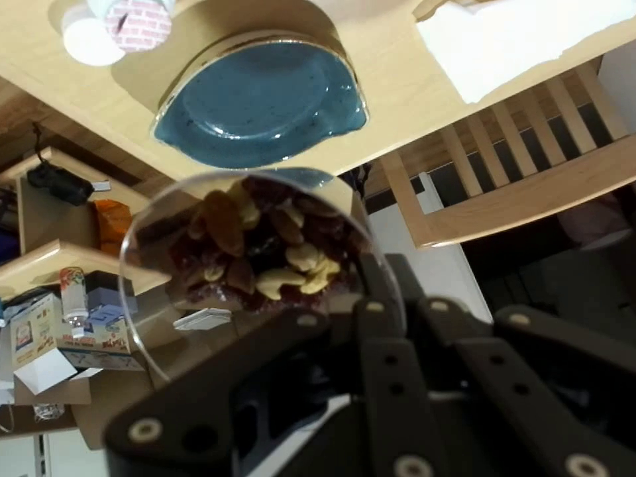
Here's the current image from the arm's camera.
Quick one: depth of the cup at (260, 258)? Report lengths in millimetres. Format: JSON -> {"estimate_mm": 167}
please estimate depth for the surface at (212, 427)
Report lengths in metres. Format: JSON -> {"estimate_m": 0.09}
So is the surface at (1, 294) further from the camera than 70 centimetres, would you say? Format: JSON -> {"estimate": true}
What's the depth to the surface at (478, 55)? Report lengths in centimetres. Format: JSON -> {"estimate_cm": 52}
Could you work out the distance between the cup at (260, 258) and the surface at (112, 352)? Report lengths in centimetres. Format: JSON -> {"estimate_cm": 151}
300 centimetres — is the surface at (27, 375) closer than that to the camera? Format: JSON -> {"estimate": true}
